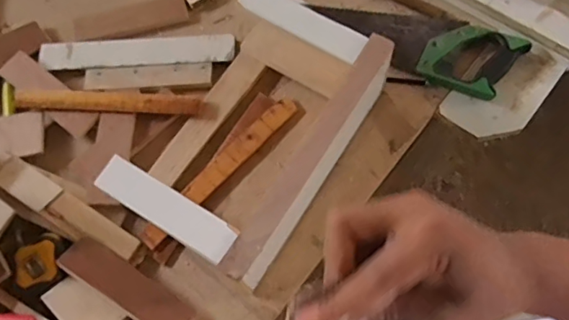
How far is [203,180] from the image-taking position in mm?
754

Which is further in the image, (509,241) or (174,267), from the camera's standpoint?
(174,267)

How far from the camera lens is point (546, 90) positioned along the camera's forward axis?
0.77 meters

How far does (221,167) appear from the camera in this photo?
0.76m

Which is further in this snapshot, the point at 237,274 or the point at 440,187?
the point at 440,187

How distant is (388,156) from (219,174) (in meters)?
0.25

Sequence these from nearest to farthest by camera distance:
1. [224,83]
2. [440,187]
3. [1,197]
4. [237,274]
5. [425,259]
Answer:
[425,259] → [237,274] → [1,197] → [224,83] → [440,187]

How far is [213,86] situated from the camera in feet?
2.67

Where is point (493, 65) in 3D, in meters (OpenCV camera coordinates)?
(0.320, -0.145, 0.778)

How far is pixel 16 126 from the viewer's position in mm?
786

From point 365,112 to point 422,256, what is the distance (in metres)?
0.49

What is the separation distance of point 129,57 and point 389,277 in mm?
684

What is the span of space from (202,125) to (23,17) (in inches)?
15.90

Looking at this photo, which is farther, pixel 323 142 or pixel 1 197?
pixel 1 197

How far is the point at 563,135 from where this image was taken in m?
1.52

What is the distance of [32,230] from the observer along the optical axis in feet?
2.40

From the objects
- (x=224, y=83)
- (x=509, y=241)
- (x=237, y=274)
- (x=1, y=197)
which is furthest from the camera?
(x=224, y=83)

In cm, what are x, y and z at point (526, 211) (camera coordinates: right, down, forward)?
(68.8, 14.7, 144.7)

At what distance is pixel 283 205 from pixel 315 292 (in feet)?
1.02

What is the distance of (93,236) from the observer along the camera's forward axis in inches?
28.09

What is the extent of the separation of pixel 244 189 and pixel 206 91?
174 mm

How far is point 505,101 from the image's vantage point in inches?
30.00

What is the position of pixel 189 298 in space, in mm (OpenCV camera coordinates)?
(-131, 192, 703)
